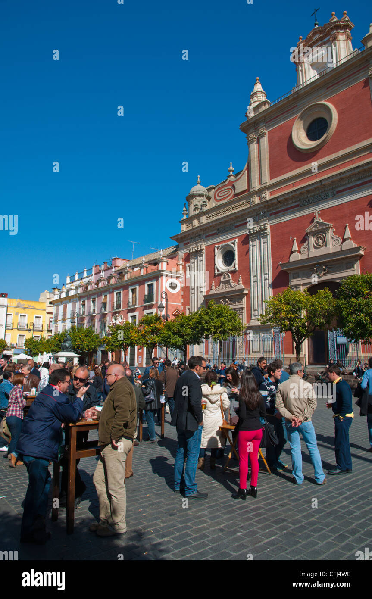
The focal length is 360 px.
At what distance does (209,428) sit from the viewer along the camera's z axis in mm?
6121

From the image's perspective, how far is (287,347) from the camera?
22562 mm

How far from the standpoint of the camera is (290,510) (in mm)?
4441

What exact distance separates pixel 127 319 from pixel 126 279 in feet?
13.7

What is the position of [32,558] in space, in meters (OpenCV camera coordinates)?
(-1.43, 2.40, 3.37)

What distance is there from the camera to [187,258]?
32.1m

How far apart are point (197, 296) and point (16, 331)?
3300 cm

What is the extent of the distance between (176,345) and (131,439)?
2158 centimetres

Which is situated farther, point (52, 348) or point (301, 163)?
point (52, 348)

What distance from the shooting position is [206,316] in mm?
23781

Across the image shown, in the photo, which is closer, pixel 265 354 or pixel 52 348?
pixel 265 354

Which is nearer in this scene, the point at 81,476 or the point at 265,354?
the point at 81,476

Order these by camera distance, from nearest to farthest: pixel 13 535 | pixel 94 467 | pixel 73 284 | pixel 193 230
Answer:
pixel 13 535
pixel 94 467
pixel 193 230
pixel 73 284

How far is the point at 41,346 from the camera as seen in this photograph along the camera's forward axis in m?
41.1

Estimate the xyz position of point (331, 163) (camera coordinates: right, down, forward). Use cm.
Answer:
(870, -812, 2172)

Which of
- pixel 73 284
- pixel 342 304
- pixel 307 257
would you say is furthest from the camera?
pixel 73 284

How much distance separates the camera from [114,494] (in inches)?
152

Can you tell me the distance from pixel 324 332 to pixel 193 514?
61.5 feet

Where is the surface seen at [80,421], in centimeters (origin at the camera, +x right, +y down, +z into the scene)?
(-129, 149, 445)

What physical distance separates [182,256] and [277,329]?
43.6ft

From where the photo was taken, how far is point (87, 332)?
3700 cm

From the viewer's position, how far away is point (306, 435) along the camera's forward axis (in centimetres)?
544

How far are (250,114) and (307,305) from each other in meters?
17.2
